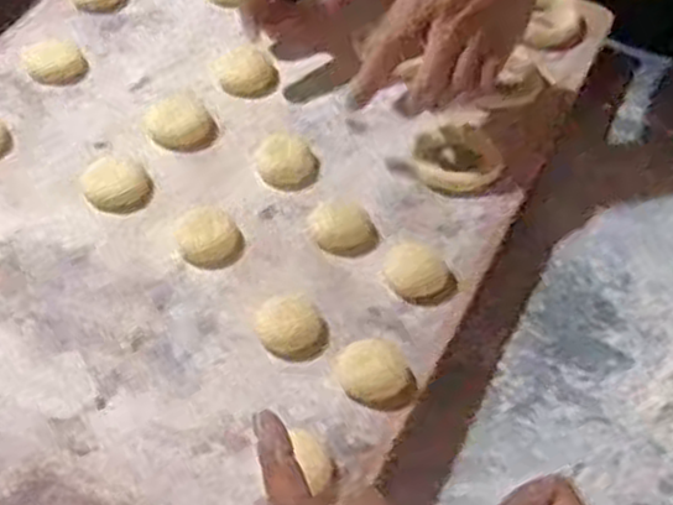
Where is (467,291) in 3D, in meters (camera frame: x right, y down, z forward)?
(0.084, 0.026, 0.614)

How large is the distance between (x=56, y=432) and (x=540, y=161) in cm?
38.2

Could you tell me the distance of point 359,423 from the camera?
21.40 inches

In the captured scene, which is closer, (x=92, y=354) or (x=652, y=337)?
(x=92, y=354)

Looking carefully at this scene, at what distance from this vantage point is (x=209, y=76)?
711 mm

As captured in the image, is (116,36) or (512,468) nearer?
(512,468)

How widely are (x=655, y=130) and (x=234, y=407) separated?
42.3cm

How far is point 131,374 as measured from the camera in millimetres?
556

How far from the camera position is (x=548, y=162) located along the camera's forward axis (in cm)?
69.2

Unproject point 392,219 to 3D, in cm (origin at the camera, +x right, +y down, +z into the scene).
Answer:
(3.8, -2.2, 64.4)

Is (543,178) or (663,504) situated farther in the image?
(543,178)

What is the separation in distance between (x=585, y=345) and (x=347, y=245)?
0.563 ft

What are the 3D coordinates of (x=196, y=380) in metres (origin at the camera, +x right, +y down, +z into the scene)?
(-0.084, 0.077, 0.558)

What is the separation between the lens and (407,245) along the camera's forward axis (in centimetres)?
63.0

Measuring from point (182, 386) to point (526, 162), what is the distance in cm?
29.6

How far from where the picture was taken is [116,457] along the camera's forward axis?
1.721 ft

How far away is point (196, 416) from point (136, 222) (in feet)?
0.525

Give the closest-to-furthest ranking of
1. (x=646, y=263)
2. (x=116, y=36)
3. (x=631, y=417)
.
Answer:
1. (x=631, y=417)
2. (x=646, y=263)
3. (x=116, y=36)

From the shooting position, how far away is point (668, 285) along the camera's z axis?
66.5 cm

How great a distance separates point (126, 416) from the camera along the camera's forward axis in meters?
0.540

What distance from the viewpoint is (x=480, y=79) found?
25.99 inches

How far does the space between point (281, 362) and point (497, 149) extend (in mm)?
231

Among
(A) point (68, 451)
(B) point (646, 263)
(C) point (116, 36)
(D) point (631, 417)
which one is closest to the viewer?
(A) point (68, 451)
